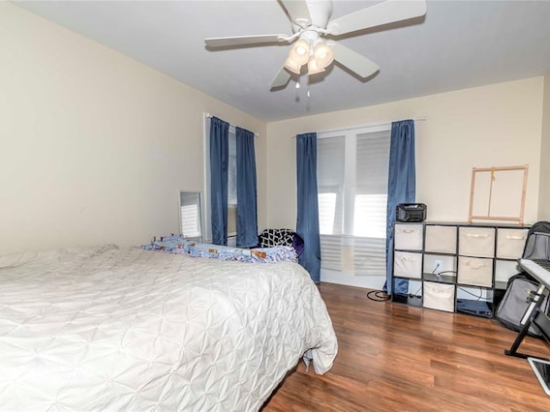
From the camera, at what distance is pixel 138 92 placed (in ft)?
8.19

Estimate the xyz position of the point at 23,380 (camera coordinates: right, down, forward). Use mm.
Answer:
(-632, 439, 656)

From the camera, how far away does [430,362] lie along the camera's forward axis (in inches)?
79.2

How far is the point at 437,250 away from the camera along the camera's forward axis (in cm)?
303

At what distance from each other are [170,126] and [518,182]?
387 cm

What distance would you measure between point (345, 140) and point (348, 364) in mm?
2869

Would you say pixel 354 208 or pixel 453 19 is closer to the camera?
pixel 453 19

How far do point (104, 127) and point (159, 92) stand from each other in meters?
0.72

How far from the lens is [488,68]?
2.61m

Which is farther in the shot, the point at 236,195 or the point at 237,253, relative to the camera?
the point at 236,195

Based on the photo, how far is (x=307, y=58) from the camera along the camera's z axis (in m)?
1.55

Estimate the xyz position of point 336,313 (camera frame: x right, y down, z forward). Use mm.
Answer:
(671, 1181, 2880)

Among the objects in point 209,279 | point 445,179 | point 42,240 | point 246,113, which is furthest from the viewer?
point 246,113

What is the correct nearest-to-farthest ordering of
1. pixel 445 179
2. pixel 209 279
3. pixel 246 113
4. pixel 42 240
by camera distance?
pixel 209 279 → pixel 42 240 → pixel 445 179 → pixel 246 113

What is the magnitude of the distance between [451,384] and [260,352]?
1415 mm

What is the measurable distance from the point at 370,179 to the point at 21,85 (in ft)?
11.8

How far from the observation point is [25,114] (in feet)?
5.83

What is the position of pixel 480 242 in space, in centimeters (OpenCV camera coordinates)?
(220, 39, 284)

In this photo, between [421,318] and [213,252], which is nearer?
[213,252]

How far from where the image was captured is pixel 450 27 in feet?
6.52

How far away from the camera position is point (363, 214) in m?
3.72

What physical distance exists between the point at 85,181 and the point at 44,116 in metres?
0.52

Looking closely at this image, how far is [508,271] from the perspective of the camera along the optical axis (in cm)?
299
